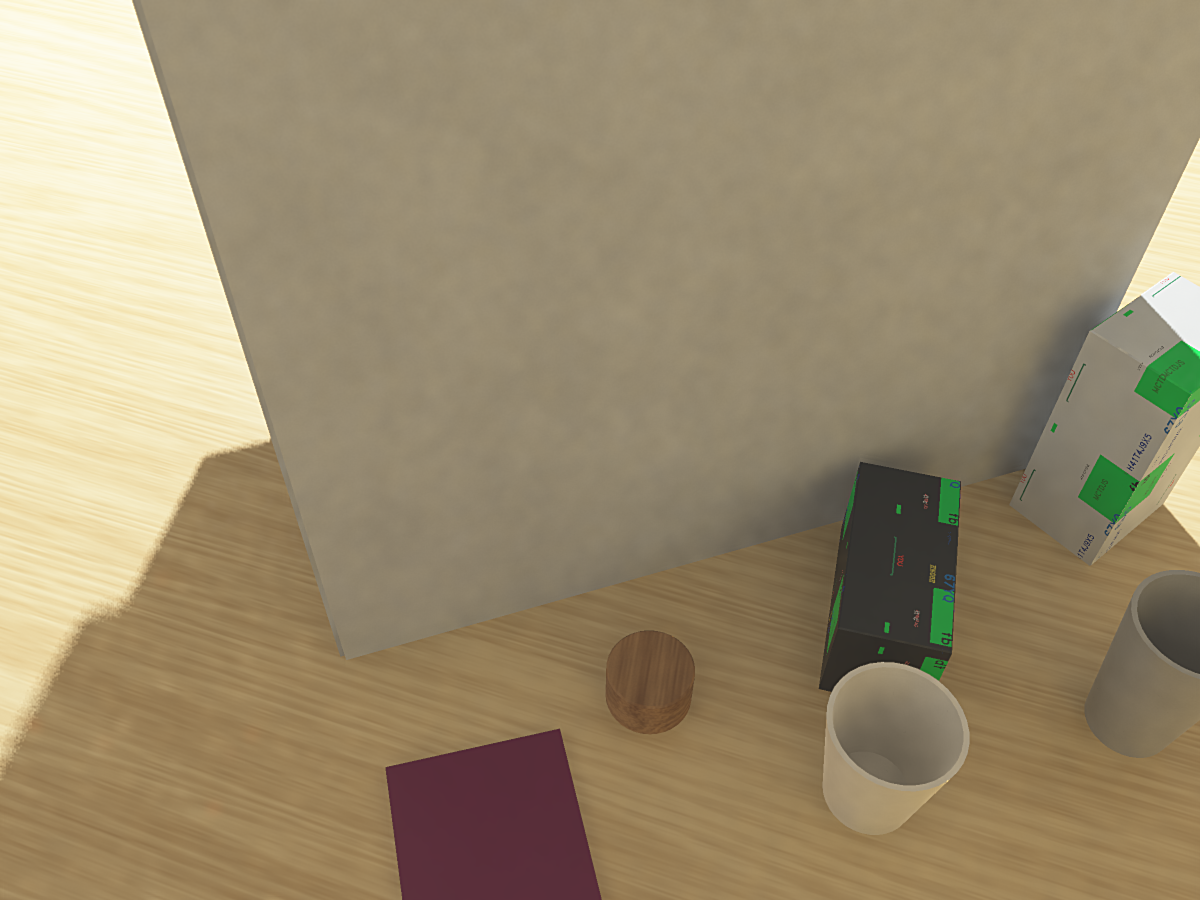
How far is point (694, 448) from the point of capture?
63.9cm

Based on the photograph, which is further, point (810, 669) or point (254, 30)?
point (810, 669)

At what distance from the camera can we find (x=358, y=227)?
0.455 meters

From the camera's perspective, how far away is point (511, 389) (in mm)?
553

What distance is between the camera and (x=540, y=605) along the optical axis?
0.705 metres

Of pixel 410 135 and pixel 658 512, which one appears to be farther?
pixel 658 512

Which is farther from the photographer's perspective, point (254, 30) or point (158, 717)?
point (158, 717)

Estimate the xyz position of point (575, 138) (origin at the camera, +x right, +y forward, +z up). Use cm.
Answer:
(-1.0, 45.8, 12.9)

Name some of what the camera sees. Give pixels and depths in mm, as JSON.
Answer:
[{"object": "cylinder", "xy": [649, 682], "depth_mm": 632}, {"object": "box", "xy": [1120, 424], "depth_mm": 654}]

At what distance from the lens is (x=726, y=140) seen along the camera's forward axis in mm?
485

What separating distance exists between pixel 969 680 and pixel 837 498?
0.459 ft

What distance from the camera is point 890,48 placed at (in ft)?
1.570

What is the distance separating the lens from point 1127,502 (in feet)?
2.224

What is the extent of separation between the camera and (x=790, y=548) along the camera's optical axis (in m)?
0.736

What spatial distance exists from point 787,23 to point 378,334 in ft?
0.721

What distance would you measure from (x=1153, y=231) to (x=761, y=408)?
0.247 meters

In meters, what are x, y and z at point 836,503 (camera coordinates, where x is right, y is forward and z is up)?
(0.157, 0.734, -0.035)

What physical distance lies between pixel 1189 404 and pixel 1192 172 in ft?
1.695
